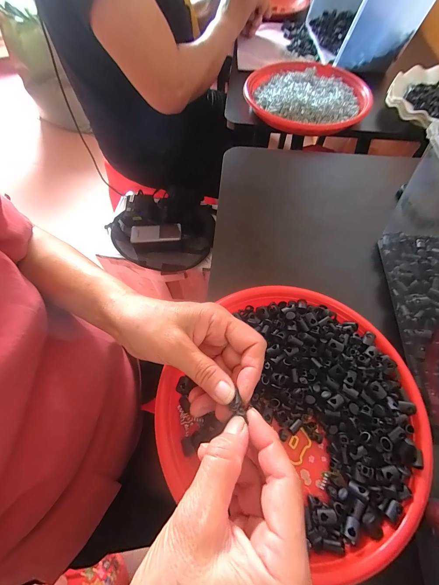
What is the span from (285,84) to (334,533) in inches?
27.14

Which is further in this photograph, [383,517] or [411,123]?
[411,123]

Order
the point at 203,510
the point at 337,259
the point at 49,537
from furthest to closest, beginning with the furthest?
the point at 337,259, the point at 49,537, the point at 203,510

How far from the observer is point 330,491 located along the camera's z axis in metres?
0.23

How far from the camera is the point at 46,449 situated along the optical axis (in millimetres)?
252

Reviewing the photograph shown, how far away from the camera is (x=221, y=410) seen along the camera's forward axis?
0.19 metres

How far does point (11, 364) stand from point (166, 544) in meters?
0.18

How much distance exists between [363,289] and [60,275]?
37.3 centimetres

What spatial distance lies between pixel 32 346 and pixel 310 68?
28.67 inches

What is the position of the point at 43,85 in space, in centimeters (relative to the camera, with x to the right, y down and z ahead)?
(-100.4, -118.0, 151.7)

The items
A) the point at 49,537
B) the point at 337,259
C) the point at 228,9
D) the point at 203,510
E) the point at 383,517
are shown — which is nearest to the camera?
the point at 203,510

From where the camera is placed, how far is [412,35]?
568 mm

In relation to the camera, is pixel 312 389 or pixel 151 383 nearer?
pixel 312 389

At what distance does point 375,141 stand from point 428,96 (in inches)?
4.49

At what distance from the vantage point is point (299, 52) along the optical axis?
66.2cm

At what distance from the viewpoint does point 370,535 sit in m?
0.21

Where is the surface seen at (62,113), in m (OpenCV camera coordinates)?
(-0.943, -1.074, 1.599)

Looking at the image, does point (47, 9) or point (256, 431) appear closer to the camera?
point (256, 431)

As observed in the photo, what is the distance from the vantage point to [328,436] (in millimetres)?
249

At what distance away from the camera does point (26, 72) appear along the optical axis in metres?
1.51

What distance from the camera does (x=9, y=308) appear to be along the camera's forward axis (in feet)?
0.76

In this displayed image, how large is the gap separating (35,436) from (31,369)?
2.50 inches

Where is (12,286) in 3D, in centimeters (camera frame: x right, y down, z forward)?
(-18.8, -0.5, 24.3)
